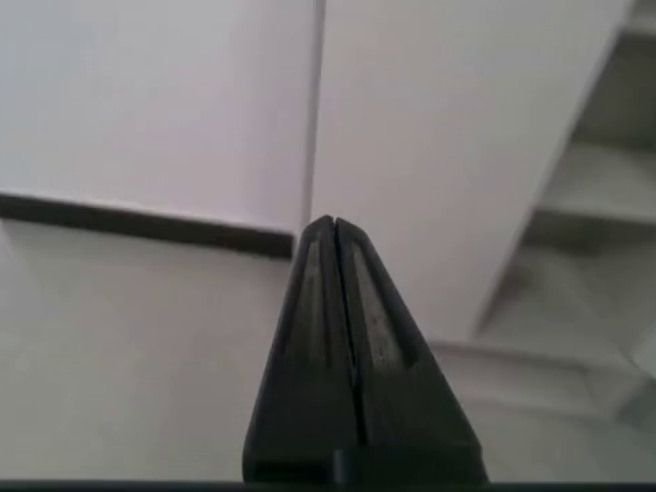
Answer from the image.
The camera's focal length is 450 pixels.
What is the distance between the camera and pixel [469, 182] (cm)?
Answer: 34.4 centimetres
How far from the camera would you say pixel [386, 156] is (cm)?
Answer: 33.3 centimetres
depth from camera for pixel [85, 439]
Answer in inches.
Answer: 18.3 inches
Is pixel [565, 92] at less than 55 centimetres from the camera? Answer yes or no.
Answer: yes
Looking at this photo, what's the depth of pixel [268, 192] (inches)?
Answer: 25.3 inches
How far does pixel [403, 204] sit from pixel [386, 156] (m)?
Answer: 0.048 metres
